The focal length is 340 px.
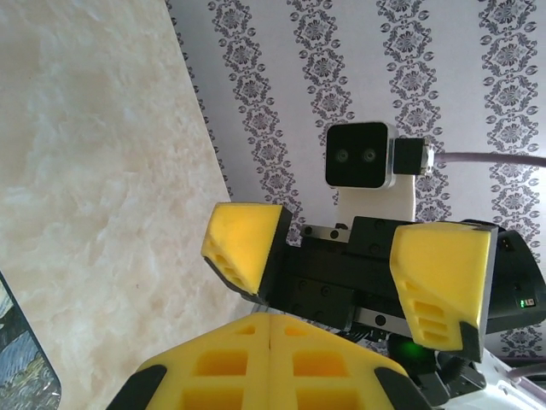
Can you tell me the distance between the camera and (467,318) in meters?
0.11

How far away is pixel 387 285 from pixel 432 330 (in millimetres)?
54

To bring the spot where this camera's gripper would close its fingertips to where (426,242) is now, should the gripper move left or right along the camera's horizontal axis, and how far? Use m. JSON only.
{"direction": "right", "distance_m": 0.055}

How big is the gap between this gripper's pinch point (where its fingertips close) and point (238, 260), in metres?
0.09

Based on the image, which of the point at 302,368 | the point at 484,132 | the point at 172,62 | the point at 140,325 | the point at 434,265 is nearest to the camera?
the point at 302,368

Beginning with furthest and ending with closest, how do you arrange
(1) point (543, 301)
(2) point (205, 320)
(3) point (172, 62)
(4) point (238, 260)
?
(3) point (172, 62) > (2) point (205, 320) > (1) point (543, 301) > (4) point (238, 260)

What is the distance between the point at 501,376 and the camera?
31.1 centimetres

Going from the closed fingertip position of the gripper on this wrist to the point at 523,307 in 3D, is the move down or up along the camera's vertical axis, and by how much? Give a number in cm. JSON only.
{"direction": "down", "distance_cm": 3.0}

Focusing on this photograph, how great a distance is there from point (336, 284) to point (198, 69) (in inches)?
21.19

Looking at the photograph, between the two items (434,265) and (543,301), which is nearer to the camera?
(434,265)

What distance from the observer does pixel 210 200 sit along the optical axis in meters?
0.54

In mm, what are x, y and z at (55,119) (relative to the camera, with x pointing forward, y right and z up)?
(295, -188, 79)

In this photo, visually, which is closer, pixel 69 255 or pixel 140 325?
pixel 69 255

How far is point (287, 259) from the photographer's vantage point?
0.726ft

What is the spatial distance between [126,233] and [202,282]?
0.16 meters

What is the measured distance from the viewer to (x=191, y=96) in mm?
540

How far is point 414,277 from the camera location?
0.11m

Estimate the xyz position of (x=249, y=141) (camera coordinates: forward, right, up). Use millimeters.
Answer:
(646, -34, 127)

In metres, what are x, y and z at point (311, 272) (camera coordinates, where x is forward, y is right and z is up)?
(0.210, 0.028, -0.040)

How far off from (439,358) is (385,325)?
0.12 m

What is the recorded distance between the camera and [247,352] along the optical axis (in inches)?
2.74

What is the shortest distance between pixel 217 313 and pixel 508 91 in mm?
562

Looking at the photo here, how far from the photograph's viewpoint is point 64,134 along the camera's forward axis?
30.1cm

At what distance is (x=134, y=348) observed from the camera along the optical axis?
1.099 feet

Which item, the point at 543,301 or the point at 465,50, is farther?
the point at 465,50

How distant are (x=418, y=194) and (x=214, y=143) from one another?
39.6 cm

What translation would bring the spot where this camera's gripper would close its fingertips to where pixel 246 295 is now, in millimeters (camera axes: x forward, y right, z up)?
(115, -14, -21)
